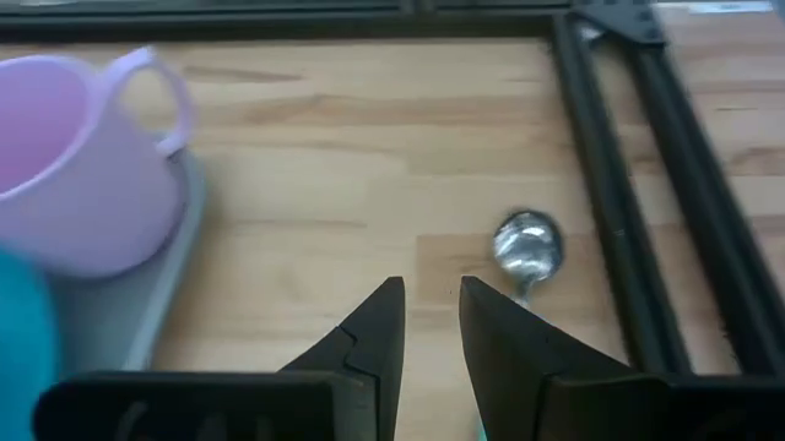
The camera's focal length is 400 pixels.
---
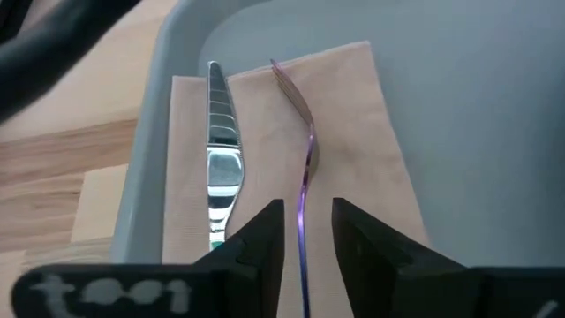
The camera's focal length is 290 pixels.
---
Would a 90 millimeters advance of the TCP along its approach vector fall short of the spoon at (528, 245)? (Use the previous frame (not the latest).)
yep

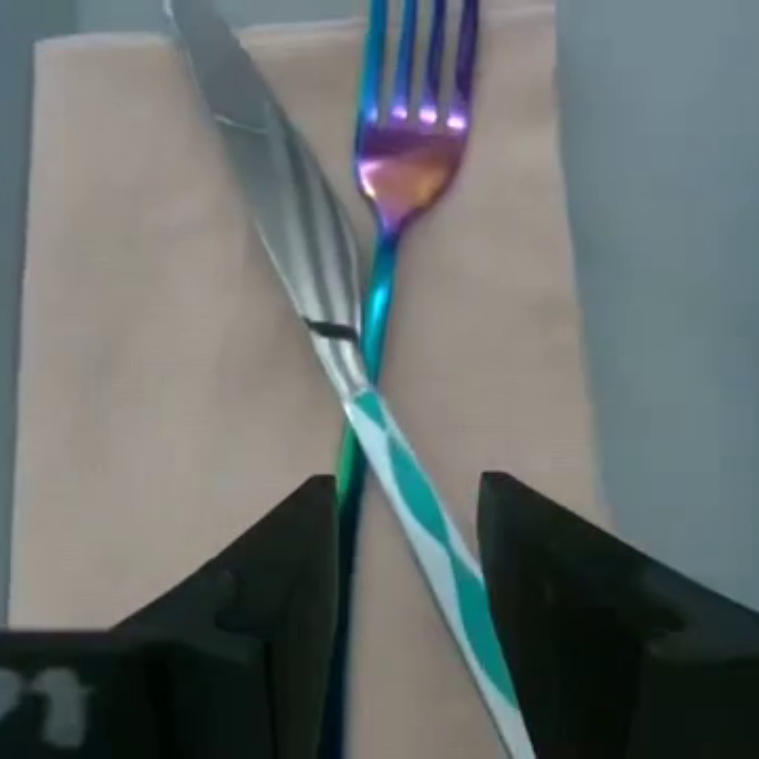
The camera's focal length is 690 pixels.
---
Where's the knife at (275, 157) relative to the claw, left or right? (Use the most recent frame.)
left

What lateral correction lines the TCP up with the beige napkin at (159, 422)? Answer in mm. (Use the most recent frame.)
left by 51 millimeters

